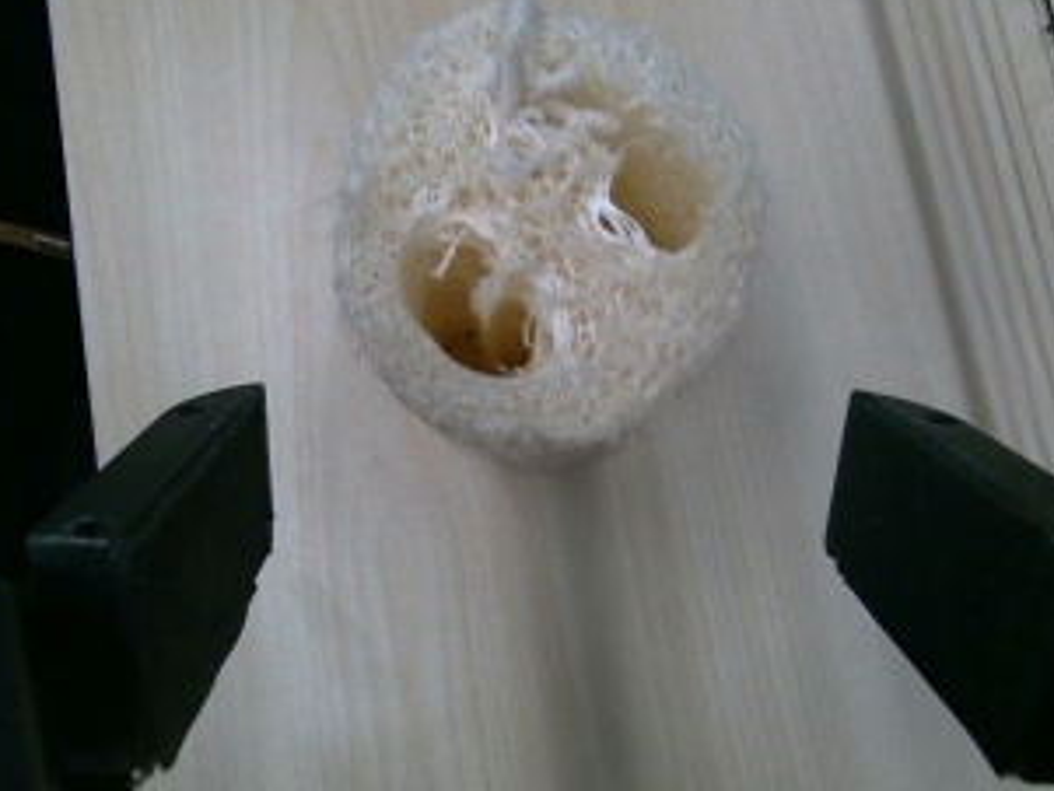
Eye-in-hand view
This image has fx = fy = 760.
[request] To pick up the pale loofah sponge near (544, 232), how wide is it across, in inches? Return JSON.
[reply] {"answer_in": 2.2}
